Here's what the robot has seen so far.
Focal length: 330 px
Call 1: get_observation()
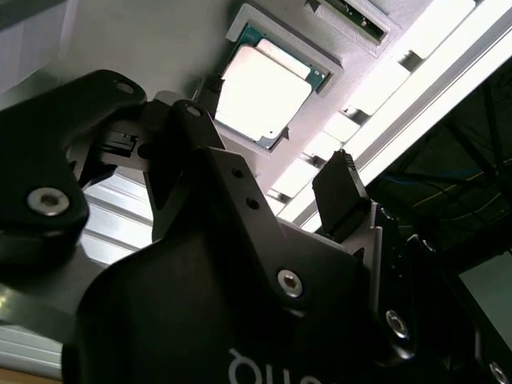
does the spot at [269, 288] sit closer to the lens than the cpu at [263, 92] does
yep

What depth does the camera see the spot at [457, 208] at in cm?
136.4

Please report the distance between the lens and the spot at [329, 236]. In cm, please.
13.6

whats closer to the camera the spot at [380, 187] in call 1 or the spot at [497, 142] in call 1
spot at [497, 142] in call 1

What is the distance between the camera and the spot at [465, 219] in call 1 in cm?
140.7

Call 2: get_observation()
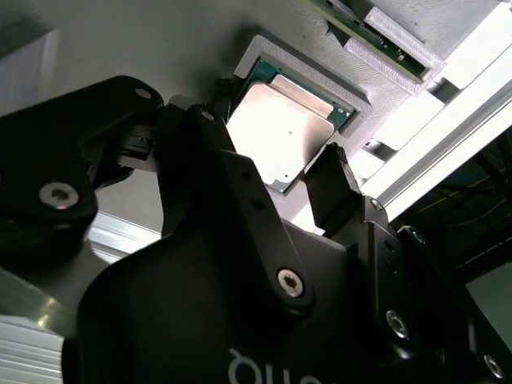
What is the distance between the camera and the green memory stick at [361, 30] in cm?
10.7

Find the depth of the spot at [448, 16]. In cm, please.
12.3

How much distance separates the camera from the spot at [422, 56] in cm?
11.1

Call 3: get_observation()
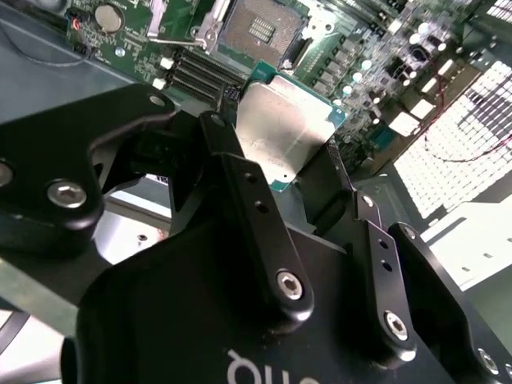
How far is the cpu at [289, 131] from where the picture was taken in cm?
14.8

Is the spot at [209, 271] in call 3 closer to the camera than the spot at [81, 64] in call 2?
yep

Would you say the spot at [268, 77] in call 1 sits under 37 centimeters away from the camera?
yep

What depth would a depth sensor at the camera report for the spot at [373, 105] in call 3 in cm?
31.1

